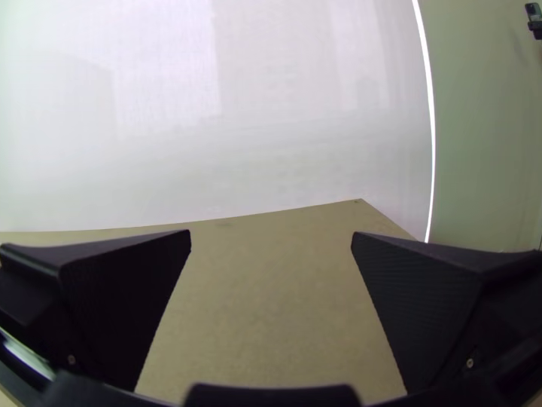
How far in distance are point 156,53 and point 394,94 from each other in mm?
586

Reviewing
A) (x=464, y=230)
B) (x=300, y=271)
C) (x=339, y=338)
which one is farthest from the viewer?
(x=464, y=230)

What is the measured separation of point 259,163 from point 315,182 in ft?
0.450

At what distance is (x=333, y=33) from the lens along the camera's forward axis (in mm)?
500

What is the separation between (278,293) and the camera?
1.006ft

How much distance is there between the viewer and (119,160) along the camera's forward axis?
533mm

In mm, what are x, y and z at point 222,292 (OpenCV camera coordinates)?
(-62, 117, 318)

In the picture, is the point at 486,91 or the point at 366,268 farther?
the point at 486,91

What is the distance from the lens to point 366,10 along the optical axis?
48.4cm

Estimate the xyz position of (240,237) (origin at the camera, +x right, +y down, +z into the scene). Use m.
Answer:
(-0.056, 0.062, 0.473)

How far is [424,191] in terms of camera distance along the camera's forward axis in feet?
2.118

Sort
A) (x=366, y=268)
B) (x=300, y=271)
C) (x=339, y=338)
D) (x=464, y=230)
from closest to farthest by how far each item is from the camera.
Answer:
(x=366, y=268) < (x=339, y=338) < (x=300, y=271) < (x=464, y=230)

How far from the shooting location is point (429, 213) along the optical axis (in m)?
0.672

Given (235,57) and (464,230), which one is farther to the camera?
(464,230)

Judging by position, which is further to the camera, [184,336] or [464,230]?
[464,230]

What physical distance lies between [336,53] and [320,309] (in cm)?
53.6

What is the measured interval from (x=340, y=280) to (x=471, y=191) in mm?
539

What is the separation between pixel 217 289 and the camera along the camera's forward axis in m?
0.326

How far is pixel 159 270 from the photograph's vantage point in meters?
0.083

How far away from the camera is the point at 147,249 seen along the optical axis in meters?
0.077

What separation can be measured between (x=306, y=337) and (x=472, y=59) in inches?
29.01

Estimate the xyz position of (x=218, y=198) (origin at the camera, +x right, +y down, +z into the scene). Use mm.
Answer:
(-119, -10, 582)

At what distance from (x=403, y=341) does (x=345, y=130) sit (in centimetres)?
56.4
